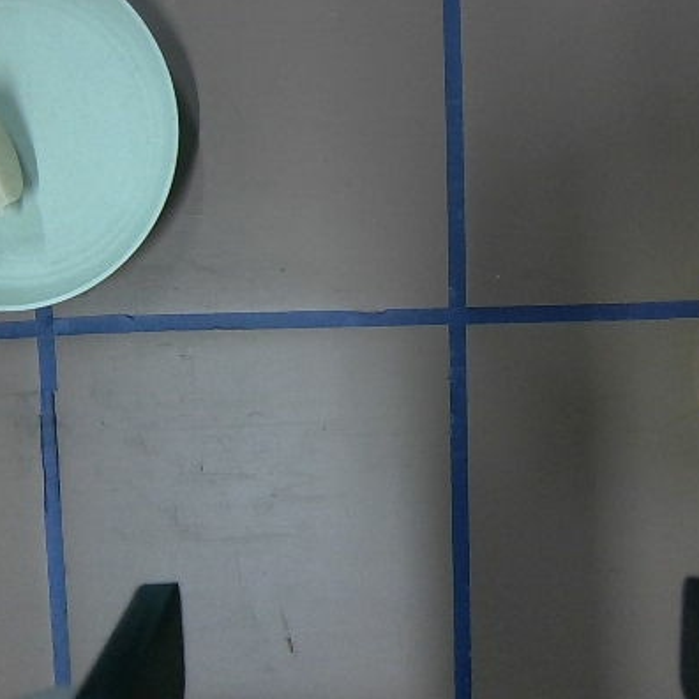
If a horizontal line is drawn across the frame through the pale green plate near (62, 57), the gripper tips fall below it.
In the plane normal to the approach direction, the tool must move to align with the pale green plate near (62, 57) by 18.4 centimetres to the left and 16.7 centimetres up.
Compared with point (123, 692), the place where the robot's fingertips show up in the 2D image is higher.
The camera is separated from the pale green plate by 46.6 centimetres.
